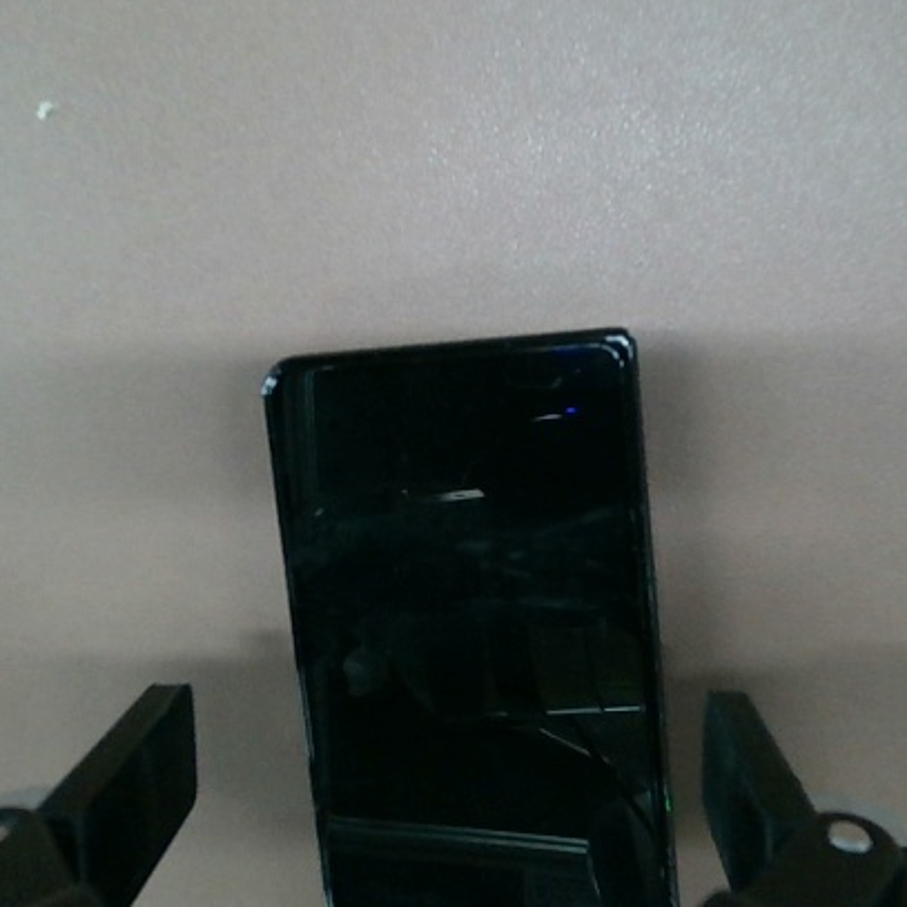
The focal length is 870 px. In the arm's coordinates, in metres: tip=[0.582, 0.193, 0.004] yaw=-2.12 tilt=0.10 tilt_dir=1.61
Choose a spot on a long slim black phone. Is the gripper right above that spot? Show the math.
Long slim black phone: at (466, 618)
Spot straight below the gripper: (451, 708)
Error right in the picture ≈ 0.004 m
Error up in the picture ≈ 0.019 m
Picture right, in the arm's axes = (cos(yaw), sin(yaw)) = (cos(-2.12), sin(-2.12)) = (-0.522, -0.853)
Picture up, in the arm's axes = (-sin(yaw), cos(yaw)) = (0.853, -0.522)
Move = error right · picture right + error up · picture up = 0.004 · (-0.522, -0.853) + 0.019 · (0.853, -0.522) = (0.014, -0.013) m
Goal = tip + move = (0.582, 0.193) + (0.014, -0.013) = (0.596, 0.180) m
Distance to move = √(0.014² + (-0.013)²) = 0.019 m
Lined up (within 0.02 m)? 0.019 < 0.02, so yes
